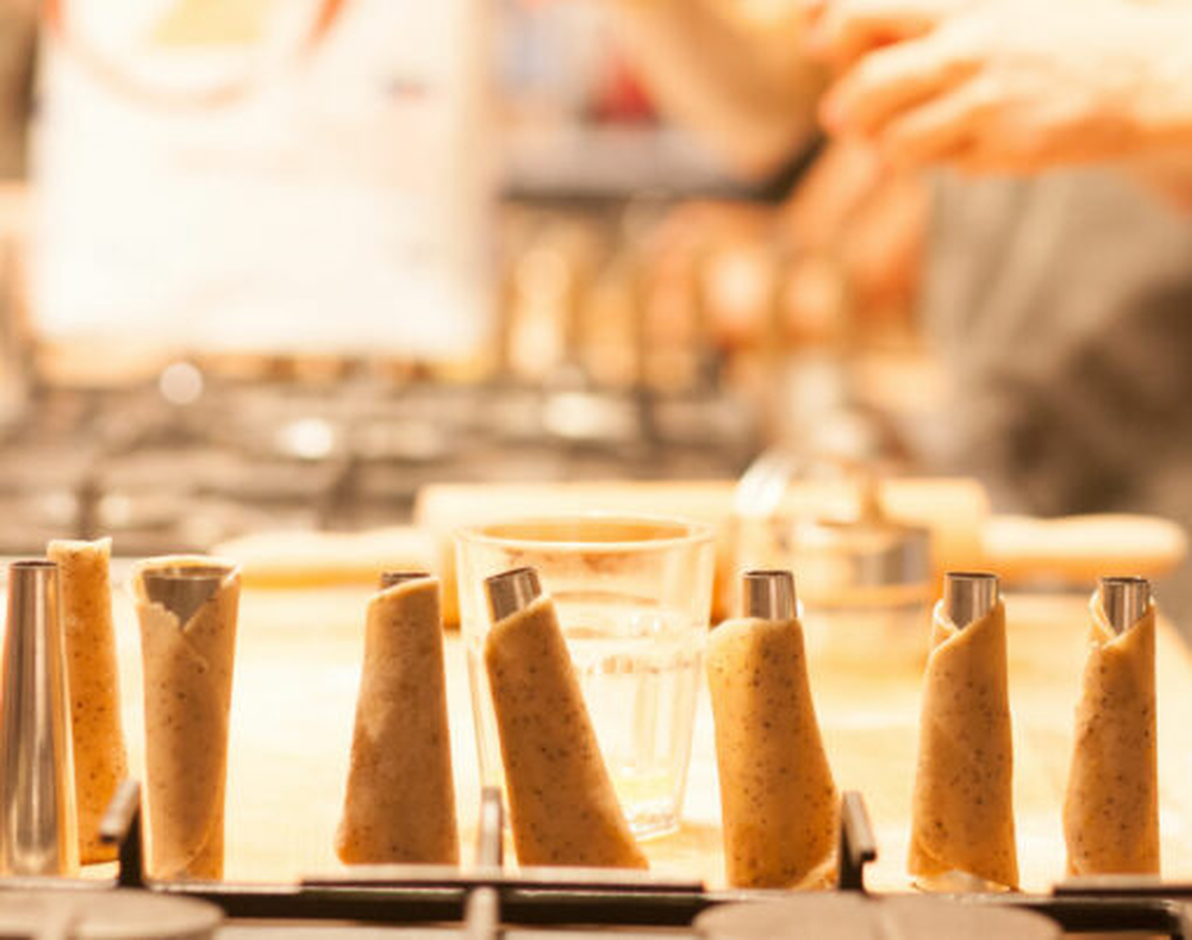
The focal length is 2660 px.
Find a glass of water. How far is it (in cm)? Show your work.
Pixel: (608, 639)
Opposite edges: (557, 517), (676, 826)
Size in the image = sqrt((676 - 557)^2 + (826 - 517)^2) = 331 px
True size: about 12.1 cm
Depth = focal length * true size / size in the image = 2660 * 12.1 / 331 = 97.2 cm
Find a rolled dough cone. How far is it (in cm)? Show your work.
Pixel: (92, 686)
Opposite edges: (82, 543), (101, 861)
Size in the image = sqrt((101 - 82)^2 + (861 - 543)^2) = 319 px
True size: about 10.5 cm
Depth = focal length * true size / size in the image = 2660 * 10.5 / 319 = 87.6 cm
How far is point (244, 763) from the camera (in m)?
1.024
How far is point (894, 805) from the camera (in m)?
0.971
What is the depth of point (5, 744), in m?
0.802
